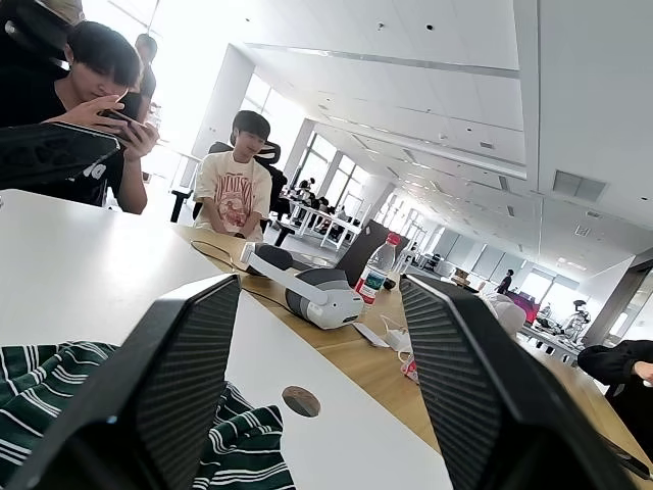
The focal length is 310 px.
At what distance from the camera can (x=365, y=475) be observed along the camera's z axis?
1.002ft

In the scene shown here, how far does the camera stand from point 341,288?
617mm

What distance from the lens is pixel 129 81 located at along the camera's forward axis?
85.2cm

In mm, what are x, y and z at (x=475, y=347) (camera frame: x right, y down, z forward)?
(30, 17, 61)

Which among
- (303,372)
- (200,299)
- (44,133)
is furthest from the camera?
(303,372)

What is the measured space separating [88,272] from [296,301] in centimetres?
32.9

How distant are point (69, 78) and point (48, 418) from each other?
3.325 ft

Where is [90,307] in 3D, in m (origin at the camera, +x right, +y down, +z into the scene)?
(-0.272, 0.052, 0.359)

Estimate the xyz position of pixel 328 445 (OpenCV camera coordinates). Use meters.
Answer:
(0.003, 0.189, 0.321)

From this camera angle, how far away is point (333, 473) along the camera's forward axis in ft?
0.946

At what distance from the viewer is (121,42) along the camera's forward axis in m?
0.843

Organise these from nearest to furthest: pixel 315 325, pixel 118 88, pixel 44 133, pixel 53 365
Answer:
pixel 44 133 → pixel 53 365 → pixel 315 325 → pixel 118 88

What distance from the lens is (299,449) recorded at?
298mm

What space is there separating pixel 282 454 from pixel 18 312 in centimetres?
29.0

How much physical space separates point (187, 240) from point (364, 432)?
24.60 inches

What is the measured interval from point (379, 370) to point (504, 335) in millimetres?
523

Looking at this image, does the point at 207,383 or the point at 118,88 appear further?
the point at 118,88

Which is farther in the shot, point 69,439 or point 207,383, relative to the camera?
point 207,383

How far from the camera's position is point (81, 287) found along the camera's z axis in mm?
387

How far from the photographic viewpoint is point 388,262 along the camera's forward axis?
824mm

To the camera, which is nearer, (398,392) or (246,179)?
(398,392)

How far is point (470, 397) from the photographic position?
0.062m

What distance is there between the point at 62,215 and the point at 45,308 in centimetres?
34.9
